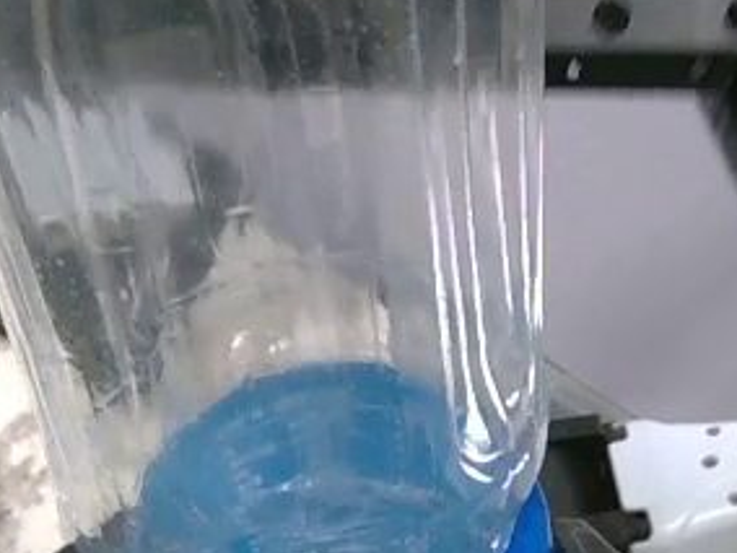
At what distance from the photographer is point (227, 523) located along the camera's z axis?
0.111 metres

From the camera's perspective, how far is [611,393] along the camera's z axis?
2.458ft

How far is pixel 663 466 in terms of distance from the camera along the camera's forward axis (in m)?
0.389

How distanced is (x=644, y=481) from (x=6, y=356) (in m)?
0.289

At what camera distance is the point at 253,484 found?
110mm

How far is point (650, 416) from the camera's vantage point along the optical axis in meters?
0.752

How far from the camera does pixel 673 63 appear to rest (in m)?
0.167

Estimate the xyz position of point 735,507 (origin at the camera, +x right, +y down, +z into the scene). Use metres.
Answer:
(0.137, 0.086, 0.369)

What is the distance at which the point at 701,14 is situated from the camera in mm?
163

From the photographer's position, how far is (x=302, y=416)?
0.111 metres

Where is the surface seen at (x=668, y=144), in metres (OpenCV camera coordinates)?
(0.185, -0.080, 0.639)

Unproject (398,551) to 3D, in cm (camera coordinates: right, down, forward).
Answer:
(0.3, 3.1, 11.0)

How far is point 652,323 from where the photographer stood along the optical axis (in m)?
0.709
